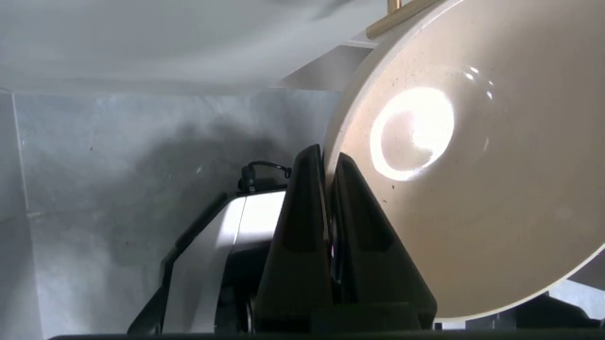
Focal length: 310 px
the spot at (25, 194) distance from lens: 58.3 cm
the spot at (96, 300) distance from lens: 65.8 cm
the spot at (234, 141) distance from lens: 74.1 cm
